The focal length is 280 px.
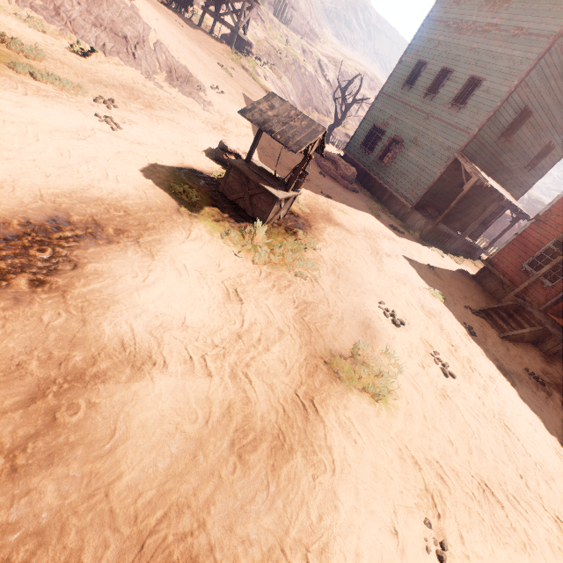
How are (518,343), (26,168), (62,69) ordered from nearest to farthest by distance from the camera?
(26,168) < (62,69) < (518,343)

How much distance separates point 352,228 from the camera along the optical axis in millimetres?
9984

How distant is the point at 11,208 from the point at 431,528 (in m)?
6.05

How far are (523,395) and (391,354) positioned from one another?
14.6 feet

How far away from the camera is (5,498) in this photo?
1.79 metres

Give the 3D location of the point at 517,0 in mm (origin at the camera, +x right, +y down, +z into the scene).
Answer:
(10573, -12582, 12602)

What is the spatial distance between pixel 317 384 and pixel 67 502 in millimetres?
2600

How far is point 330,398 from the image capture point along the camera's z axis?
3.61 metres

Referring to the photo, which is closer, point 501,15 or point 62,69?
point 62,69

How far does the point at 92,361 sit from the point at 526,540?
217 inches

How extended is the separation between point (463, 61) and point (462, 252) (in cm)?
1003

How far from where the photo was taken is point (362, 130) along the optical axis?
19328mm

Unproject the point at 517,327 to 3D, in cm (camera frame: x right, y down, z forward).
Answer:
(793, 155, 945)

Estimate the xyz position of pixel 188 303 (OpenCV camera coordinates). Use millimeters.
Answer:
(-1236, 287, 3748)

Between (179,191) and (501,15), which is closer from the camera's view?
(179,191)

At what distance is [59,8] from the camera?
9766 mm

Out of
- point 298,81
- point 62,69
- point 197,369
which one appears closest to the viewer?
point 197,369

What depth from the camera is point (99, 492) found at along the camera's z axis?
6.61ft

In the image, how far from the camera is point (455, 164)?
563 inches

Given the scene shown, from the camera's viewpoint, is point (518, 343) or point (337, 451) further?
point (518, 343)

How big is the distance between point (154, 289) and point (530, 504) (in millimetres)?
6047

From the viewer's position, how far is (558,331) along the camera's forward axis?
9680 mm

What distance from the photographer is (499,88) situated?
12.7 m
